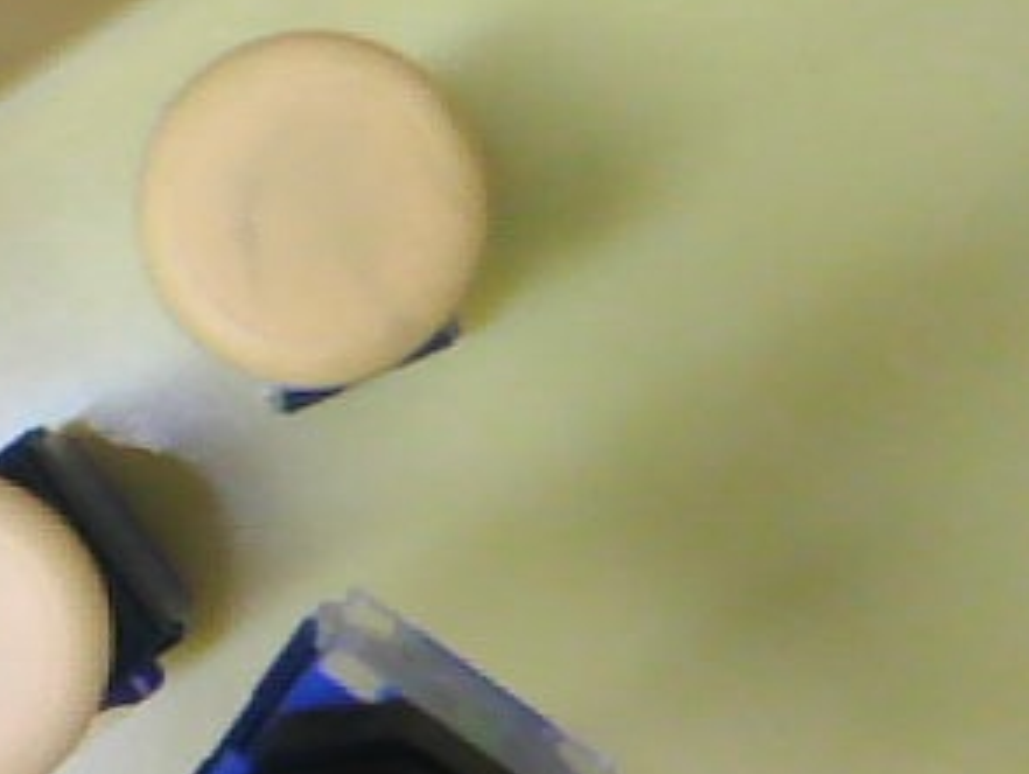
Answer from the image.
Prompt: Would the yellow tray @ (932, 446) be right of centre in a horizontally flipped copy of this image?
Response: No.

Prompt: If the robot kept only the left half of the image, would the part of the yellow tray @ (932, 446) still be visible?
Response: No.

